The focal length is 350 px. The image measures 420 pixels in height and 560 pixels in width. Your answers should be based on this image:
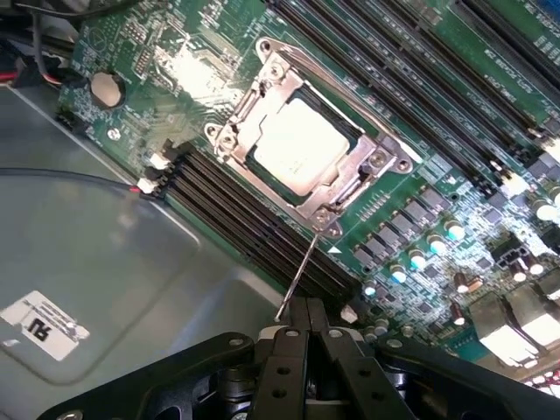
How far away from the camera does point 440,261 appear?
20.2cm

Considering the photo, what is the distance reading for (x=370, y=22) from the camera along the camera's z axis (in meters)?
0.16

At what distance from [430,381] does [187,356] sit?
0.07 meters

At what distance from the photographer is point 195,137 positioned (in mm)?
211

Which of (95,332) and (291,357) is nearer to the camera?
(291,357)

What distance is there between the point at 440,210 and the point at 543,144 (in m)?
0.06

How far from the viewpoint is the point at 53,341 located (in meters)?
0.14

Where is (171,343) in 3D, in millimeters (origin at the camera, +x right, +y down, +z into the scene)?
(-54, 65, 173)

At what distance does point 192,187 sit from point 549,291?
0.21 meters

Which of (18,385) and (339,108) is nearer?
(18,385)

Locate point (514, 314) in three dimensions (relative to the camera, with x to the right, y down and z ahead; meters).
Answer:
(0.128, 0.055, 0.185)

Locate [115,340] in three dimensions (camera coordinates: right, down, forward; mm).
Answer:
(-75, 58, 156)

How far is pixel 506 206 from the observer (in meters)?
0.18

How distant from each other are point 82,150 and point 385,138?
0.19 metres

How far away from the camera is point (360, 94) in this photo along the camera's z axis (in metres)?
0.17

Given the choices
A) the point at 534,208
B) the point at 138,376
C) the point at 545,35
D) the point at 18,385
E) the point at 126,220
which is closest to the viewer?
the point at 138,376

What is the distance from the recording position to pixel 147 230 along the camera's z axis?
213 mm

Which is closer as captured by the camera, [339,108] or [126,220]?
[339,108]

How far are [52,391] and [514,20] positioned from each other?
0.24 metres

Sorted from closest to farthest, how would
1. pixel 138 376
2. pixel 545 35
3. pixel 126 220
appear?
pixel 138 376
pixel 545 35
pixel 126 220

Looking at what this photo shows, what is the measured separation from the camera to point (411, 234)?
7.83 inches

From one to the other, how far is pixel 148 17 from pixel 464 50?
16.4 cm

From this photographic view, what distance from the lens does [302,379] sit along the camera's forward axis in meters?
0.08
